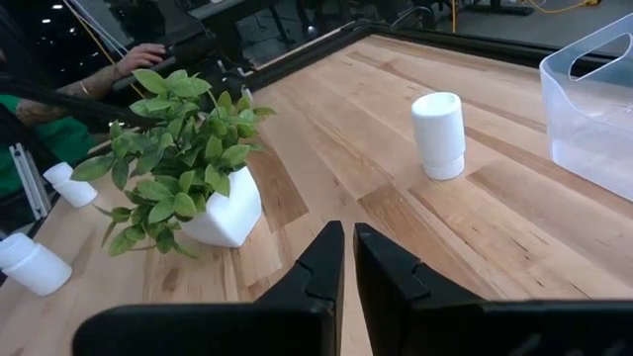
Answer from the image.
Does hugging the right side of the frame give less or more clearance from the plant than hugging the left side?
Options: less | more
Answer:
more
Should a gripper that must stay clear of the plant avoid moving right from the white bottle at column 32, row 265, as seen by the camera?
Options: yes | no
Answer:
yes
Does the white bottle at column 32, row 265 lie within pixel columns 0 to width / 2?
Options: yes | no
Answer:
yes
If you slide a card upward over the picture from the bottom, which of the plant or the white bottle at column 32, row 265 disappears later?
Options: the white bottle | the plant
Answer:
the plant
